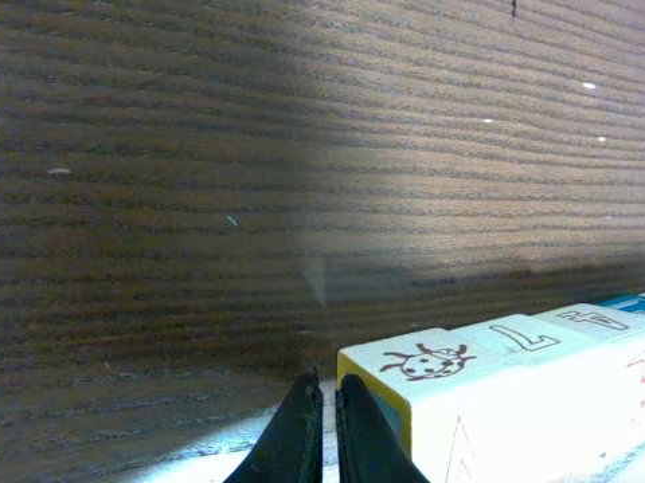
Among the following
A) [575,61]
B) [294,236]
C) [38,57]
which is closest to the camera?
[38,57]

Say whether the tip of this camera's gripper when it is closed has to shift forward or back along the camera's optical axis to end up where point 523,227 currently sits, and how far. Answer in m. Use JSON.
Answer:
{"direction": "forward", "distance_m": 0.033}

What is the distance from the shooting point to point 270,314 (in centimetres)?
9.6

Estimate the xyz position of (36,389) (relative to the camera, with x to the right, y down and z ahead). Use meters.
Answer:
(-0.051, 0.027, 0.078)

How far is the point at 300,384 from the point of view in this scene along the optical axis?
85 millimetres

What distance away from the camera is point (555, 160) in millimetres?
131

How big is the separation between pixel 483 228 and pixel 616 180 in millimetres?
63

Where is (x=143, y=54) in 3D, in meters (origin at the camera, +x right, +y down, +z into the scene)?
(-0.033, -0.034, 0.080)

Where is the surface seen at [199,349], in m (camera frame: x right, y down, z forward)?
(-0.025, 0.022, 0.090)

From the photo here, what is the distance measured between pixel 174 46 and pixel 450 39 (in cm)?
6.8

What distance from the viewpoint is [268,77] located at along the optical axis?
0.09m

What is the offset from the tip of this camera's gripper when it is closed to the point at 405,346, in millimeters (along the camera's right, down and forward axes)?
(19, -8, 10)

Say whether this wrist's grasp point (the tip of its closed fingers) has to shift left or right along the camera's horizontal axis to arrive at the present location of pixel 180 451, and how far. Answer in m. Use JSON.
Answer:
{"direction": "left", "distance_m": 0.030}

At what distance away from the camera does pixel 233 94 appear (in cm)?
8.8

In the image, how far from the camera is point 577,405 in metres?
0.10

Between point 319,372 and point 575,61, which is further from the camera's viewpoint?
point 575,61

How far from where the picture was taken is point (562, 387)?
93 millimetres

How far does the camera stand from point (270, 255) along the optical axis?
3.73 inches

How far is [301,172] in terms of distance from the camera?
0.314 ft

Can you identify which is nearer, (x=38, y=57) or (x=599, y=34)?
(x=38, y=57)

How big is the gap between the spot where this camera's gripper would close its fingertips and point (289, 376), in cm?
1.0

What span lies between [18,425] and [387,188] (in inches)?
3.47

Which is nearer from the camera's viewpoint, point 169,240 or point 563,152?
point 169,240

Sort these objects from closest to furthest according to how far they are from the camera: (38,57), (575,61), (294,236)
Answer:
1. (38,57)
2. (294,236)
3. (575,61)

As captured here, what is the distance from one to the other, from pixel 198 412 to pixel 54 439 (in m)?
0.03

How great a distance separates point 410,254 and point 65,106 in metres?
0.08

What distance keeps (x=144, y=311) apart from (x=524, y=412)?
0.08 meters
